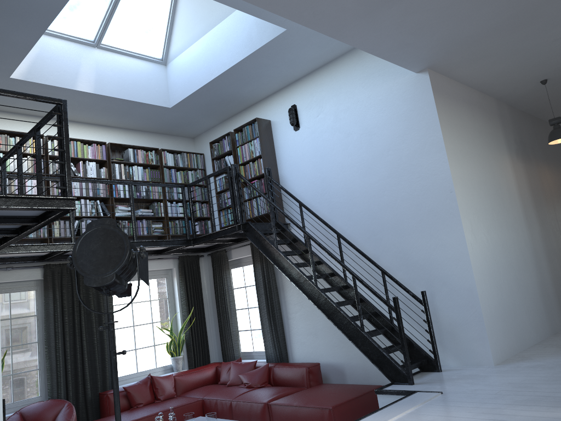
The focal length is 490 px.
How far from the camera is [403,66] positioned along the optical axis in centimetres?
546

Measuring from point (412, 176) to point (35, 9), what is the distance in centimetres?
433

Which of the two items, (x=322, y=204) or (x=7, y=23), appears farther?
(x=322, y=204)

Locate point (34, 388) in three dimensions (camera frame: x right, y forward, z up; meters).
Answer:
(-3.16, 6.24, -2.54)

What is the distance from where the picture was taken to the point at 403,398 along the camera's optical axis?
413 cm

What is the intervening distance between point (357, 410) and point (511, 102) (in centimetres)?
500

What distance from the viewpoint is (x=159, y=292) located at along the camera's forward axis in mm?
7809

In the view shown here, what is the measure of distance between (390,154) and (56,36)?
457 centimetres

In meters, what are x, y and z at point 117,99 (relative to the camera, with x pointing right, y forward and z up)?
(-2.29, 6.83, 1.29)

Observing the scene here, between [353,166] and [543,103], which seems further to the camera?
[543,103]

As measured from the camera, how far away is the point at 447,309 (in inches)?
209

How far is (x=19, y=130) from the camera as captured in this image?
6771 millimetres

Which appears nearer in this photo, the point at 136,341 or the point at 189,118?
the point at 136,341

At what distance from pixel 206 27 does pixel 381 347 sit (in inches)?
186

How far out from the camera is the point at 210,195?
6936 mm

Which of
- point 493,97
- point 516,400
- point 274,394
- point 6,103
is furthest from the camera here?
point 493,97

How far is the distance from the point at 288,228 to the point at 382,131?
2.02 metres

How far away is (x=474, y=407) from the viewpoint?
363 centimetres

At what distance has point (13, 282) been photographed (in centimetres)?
637

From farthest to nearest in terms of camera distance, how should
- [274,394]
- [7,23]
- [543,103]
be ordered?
1. [543,103]
2. [274,394]
3. [7,23]

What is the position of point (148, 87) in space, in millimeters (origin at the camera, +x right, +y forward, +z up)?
(-1953, 7194, 1526)

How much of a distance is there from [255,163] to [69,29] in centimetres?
307

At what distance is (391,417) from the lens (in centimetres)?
364
